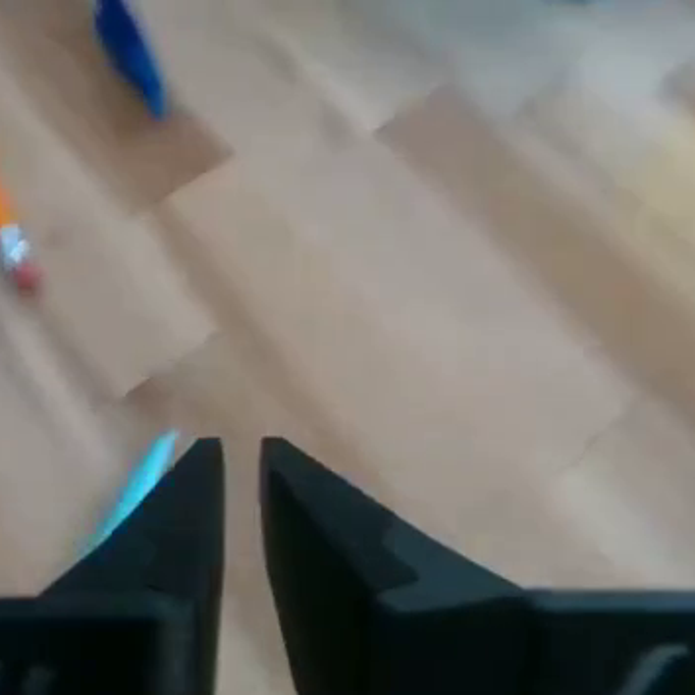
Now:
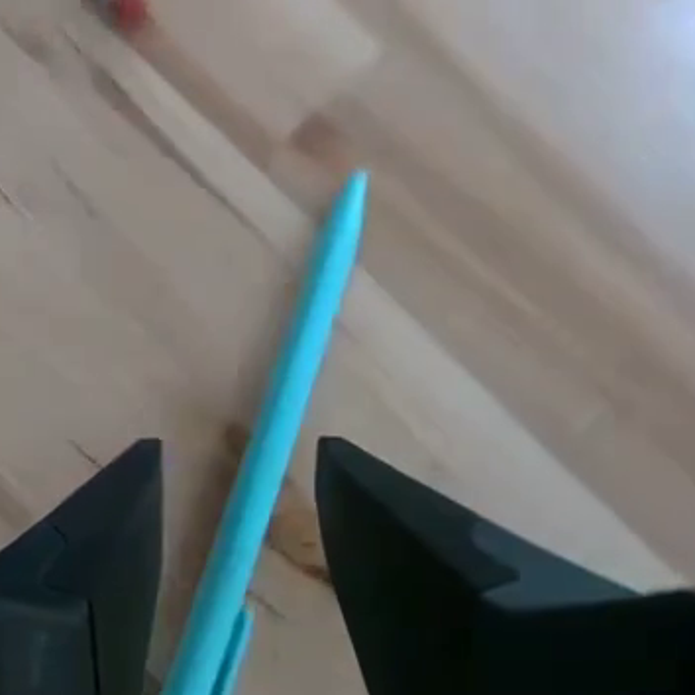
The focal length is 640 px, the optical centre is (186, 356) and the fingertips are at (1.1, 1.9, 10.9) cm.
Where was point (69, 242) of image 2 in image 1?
out of view
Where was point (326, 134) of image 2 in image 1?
[156, 394]
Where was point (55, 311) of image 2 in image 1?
out of view
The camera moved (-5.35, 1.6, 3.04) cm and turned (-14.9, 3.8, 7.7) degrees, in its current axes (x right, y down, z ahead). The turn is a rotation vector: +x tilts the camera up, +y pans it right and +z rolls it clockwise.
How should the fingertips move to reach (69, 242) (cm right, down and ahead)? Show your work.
Match in image 1: out of view, so can't triangulate
Estimated depth ~ 13.9 cm
Right of the camera = (x - centre x) * depth / focal length = (69 - 186) * 13.9 / 640 = -2.5 cm
Down from the camera = (y - centre y) * depth / focal length = (242 - 356) * 13.9 / 640 = -2.5 cm
Offset = (right, down, depth) - fingertips = (-2.5, -2.5, 13.9) - (1.1, 1.9, 10.9) = (-3.6, -4.4, 3.0) cm
Is that point where the fingertips would close? no
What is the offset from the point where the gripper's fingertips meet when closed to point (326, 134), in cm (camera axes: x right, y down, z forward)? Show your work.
Match in image 1: (156, 394)
Lens distortion: small
Without the rotation = (156, 394) rotated by (14.9, -3.8, -7.7) degrees = (106, 233)
Shift in x = 106 - 326 = -220 px
Pixels from centre = 106 - 186 = -80 px
Depth = (focal length * move right - pixels from centre * move ahead) / shift = (640 * (-5.35) - (-80) * 3.04) / (-220) = (-3424 - (-243.2)) / (-220) = -3180.8 / (-220) = 14.5 cm
Right of the camera = (x - centre x) * depth / focal length = (326 - 186) * 14.5 / 640 = 3.2 cm
Down from the camera = (y - centre y) * depth / focal length = (134 - 356) * 14.5 / 640 = -5.0 cm
Offset = (right, down, depth) - fingertips = (3.2, -5.0, 14.5) - (1.1, 1.9, 10.9) = (2.1, -6.9, 3.6) cm
Is that point where the fingertips would close? no
